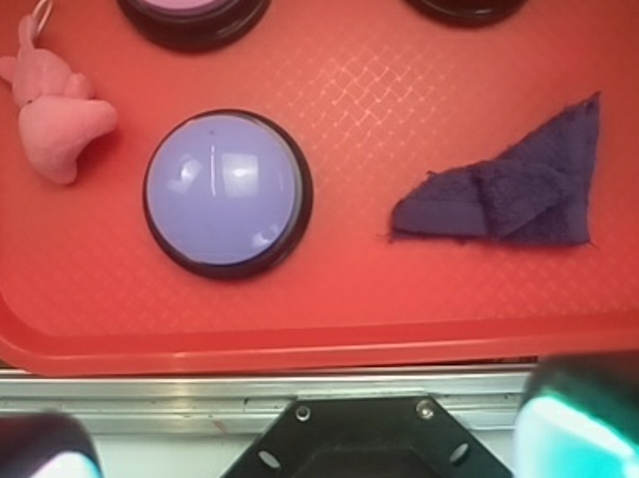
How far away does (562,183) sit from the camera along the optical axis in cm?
27.8

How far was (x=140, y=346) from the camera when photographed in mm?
282

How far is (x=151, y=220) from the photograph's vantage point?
0.27 metres

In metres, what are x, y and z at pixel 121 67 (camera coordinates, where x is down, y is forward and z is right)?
(-0.092, 0.295, -0.106)

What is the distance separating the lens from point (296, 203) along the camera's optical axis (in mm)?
267

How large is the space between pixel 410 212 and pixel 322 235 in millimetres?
47

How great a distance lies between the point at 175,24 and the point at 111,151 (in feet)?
0.24

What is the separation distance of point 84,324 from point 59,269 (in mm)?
32

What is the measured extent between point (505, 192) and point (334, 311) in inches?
4.14

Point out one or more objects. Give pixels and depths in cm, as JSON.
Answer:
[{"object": "purple button", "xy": [228, 187], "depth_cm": 26.0}, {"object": "red tray", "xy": [344, 322], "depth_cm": 29.1}, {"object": "pink plush toy", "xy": [54, 114], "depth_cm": 25.9}]

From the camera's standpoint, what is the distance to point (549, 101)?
30.2 centimetres

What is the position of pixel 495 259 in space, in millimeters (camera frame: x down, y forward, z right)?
(11, 296, 94)

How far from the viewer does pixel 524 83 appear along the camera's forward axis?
302mm

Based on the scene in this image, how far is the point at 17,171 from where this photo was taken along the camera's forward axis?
0.29 metres

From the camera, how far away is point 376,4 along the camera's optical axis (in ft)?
0.99
